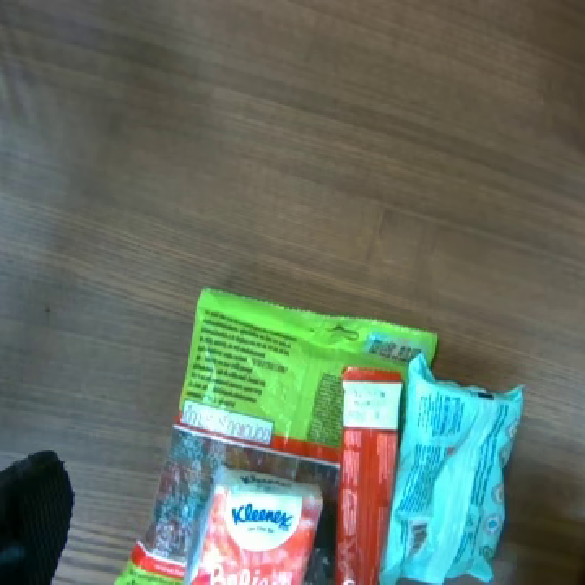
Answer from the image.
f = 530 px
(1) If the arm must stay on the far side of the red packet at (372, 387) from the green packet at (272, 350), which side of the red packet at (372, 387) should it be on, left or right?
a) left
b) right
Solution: b
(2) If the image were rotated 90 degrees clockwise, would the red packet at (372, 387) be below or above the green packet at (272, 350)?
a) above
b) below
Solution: b
